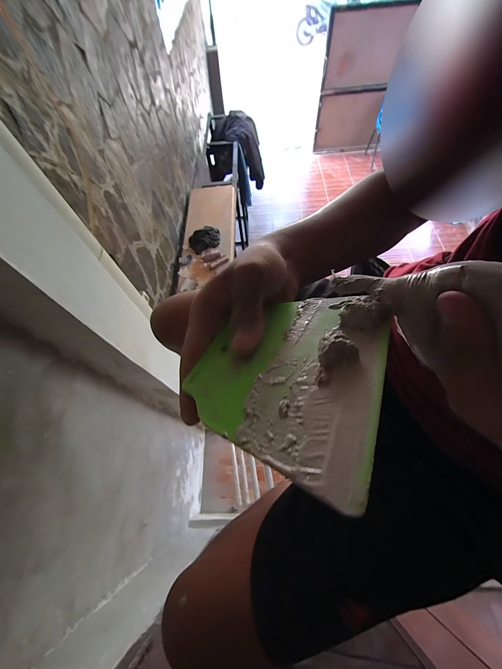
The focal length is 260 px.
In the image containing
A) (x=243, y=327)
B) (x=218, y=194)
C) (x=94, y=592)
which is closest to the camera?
(x=243, y=327)

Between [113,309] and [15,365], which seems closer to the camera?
[15,365]

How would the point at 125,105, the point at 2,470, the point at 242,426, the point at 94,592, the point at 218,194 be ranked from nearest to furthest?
the point at 242,426 → the point at 2,470 → the point at 94,592 → the point at 125,105 → the point at 218,194

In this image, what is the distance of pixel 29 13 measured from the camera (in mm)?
572

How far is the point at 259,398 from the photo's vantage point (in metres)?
0.13

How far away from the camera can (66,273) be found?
1.704 ft

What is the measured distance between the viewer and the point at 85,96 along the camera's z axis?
75.6 centimetres

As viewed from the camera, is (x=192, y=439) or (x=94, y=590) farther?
(x=192, y=439)

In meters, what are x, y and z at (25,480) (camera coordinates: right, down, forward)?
(-0.496, 0.321, 0.573)

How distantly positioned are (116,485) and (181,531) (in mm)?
961

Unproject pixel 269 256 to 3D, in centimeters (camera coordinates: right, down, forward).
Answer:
(1.4, -5.5, 18.2)

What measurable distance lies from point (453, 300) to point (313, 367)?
0.07 m

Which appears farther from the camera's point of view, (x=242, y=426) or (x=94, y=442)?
(x=94, y=442)

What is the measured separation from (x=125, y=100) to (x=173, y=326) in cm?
108.1

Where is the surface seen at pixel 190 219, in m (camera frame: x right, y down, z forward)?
(-0.391, -0.750, 1.665)

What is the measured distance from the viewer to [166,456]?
1385 mm

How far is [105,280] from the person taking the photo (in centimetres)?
67.1

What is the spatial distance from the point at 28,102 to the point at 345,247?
2.584ft

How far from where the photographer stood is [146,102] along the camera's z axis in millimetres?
1192

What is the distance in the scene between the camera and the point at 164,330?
499 millimetres

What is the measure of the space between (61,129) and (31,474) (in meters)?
0.85

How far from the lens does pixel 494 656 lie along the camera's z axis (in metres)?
0.53

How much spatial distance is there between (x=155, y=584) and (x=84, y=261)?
113.3 centimetres
